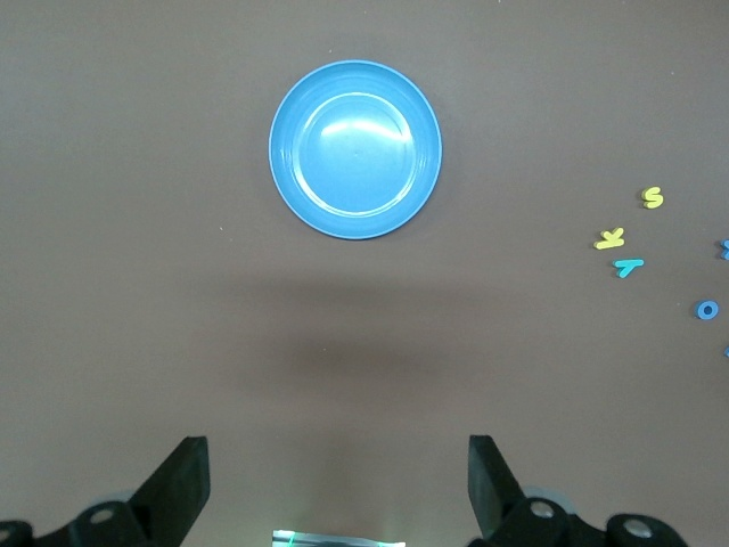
line length the spot at [246, 382] to the blue plate at [355, 149] (cm) ... 33
estimated depth of the spot at [361, 272] (cm) ... 56
nearer the camera, the blue plate at [355, 149] or the spot at [239, 415] ... blue plate at [355, 149]
